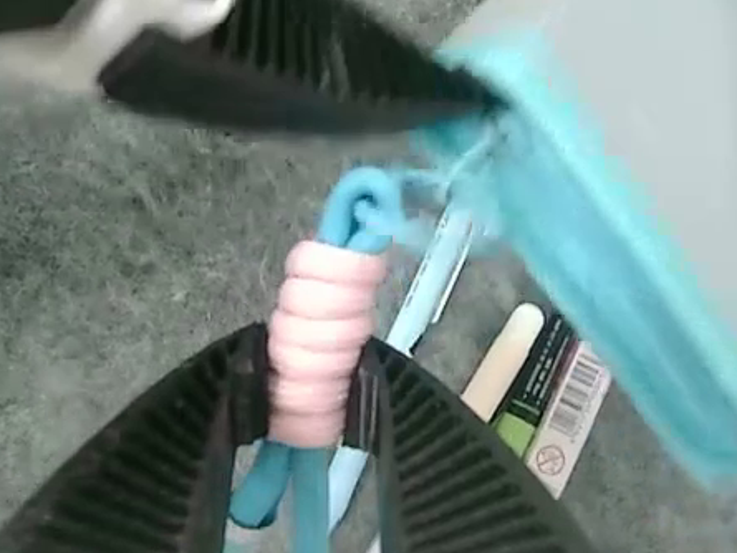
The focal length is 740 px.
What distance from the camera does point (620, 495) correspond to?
0.912 ft

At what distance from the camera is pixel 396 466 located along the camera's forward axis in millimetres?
102

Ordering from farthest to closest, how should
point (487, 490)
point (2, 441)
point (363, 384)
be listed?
point (2, 441), point (363, 384), point (487, 490)

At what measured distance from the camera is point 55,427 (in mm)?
244

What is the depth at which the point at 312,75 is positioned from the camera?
0.348ft

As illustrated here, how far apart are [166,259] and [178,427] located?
151mm

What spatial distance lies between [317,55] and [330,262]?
3.4 centimetres

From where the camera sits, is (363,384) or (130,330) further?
(130,330)

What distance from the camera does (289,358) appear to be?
125mm

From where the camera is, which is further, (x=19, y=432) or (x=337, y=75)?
(x=19, y=432)

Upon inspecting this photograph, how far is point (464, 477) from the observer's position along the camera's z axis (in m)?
0.10

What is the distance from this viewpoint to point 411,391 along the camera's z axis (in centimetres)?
11.7

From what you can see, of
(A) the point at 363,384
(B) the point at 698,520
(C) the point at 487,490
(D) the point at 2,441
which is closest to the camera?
(C) the point at 487,490

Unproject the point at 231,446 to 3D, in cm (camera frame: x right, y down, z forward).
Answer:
(-2.0, 2.5, 11.1)

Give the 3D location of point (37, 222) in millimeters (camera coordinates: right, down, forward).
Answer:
(-107, -17, 240)

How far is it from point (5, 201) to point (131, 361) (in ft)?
0.21

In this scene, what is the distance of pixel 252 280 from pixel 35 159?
0.263 ft

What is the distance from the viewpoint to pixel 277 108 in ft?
0.36

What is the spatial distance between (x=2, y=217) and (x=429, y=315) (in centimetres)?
14.4

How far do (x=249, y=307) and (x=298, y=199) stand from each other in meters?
0.04

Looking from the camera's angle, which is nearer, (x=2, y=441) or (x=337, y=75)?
(x=337, y=75)

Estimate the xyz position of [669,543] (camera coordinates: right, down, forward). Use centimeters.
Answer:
(11.0, 9.8, 28.2)

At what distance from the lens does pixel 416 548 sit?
0.09m
